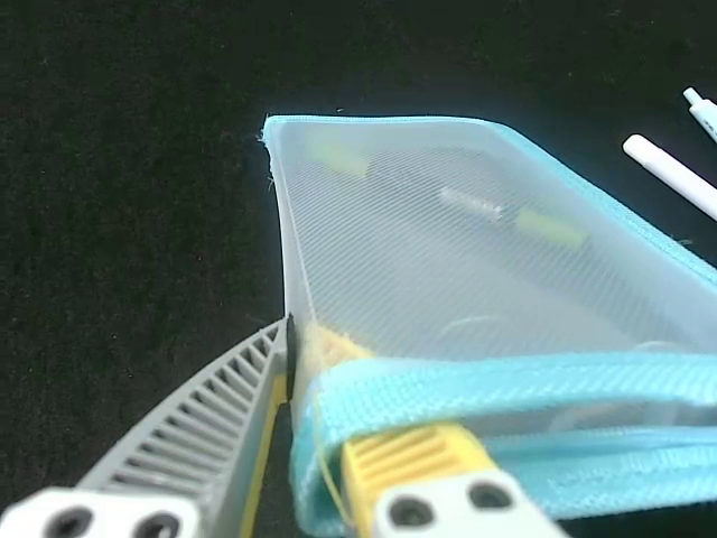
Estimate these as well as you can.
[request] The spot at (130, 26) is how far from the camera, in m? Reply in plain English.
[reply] The camera sees the spot at (130, 26) at a depth of 0.322 meters.
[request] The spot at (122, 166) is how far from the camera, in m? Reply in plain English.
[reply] The camera sees the spot at (122, 166) at a depth of 0.281 meters.
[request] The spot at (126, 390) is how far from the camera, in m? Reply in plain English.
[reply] The camera sees the spot at (126, 390) at a depth of 0.234 meters.
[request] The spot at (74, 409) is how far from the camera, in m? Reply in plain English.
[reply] The camera sees the spot at (74, 409) at a depth of 0.231 meters.
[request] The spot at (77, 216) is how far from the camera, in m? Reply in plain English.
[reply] The camera sees the spot at (77, 216) at a depth of 0.269 meters.
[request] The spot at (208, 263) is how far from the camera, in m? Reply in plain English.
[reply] The camera sees the spot at (208, 263) at a depth of 0.259 meters.
